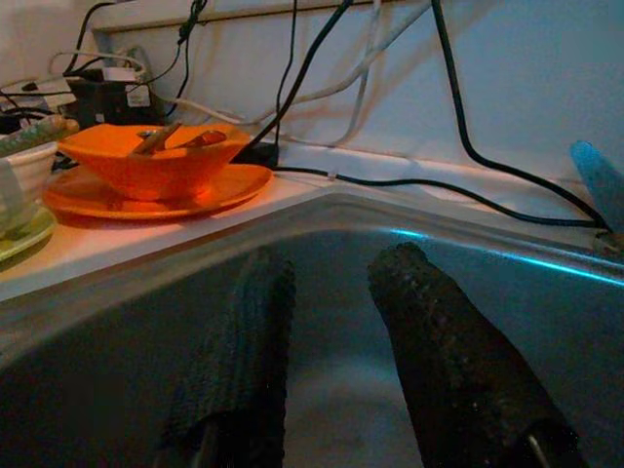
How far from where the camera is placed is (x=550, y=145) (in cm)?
34.1

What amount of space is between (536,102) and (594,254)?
140 millimetres

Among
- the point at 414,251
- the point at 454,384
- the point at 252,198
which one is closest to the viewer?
the point at 454,384

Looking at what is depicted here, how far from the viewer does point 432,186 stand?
416 mm

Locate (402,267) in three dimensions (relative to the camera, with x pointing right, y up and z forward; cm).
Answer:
(2.1, -0.9, 8.8)

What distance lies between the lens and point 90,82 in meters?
0.640

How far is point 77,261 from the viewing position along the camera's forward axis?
0.901ft

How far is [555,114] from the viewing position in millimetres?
333

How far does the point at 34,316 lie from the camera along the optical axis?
21.2 centimetres

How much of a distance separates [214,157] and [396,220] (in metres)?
0.178

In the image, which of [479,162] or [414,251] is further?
[479,162]

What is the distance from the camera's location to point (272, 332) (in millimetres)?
71

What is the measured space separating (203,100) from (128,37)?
0.255m

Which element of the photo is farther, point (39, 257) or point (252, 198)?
point (252, 198)

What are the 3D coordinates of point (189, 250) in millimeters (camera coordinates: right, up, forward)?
(-92, -16, 301)

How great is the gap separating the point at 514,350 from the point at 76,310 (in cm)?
23.2

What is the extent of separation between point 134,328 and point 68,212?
0.169 meters

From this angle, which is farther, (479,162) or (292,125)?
(292,125)

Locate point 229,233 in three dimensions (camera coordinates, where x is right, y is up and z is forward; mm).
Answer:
(-68, -4, 334)

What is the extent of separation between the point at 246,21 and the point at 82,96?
315mm

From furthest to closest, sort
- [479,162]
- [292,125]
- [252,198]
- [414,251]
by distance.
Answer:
[292,125] > [252,198] > [479,162] > [414,251]

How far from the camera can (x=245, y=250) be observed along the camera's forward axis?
12.38 inches

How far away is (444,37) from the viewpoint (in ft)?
0.995
